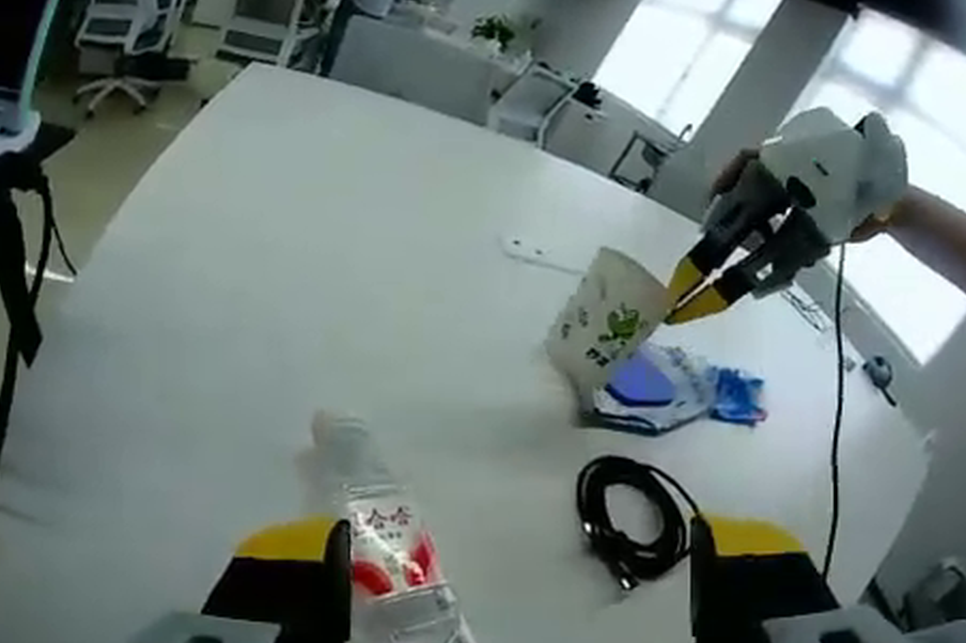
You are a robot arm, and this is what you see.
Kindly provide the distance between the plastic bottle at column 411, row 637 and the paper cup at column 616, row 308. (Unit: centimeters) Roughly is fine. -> 23 centimeters
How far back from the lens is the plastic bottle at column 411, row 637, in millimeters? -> 156 millimeters
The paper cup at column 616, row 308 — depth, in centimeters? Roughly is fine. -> 29 centimeters
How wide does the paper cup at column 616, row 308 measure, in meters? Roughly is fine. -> 0.06 meters
